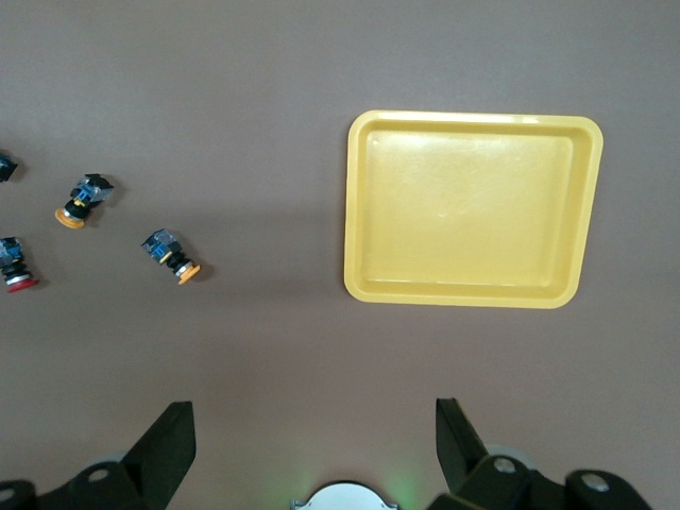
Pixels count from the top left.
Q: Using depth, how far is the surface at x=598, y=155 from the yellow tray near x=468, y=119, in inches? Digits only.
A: 7.1
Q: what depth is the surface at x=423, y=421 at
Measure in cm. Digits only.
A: 67.1
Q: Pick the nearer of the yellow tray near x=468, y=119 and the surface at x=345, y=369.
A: yellow tray near x=468, y=119
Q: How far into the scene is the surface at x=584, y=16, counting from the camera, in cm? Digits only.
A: 52.0
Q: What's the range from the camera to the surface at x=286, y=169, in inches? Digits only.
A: 22.9
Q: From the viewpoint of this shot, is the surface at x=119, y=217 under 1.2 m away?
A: yes
